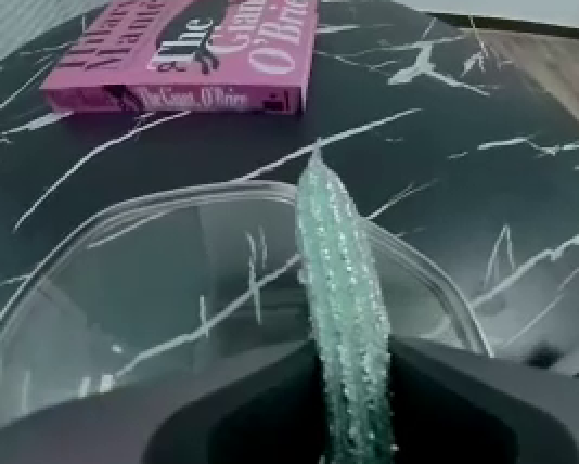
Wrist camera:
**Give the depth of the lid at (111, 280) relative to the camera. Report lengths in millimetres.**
I'd estimate 201 mm.

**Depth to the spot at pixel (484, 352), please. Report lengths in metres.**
0.163 m or so.

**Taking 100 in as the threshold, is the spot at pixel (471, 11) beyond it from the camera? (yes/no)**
No.

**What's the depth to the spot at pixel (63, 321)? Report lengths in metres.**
0.191 m, roughly.

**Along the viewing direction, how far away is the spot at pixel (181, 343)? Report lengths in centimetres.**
Somewhere near 18.3 cm.

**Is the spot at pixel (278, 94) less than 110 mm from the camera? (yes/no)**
No.

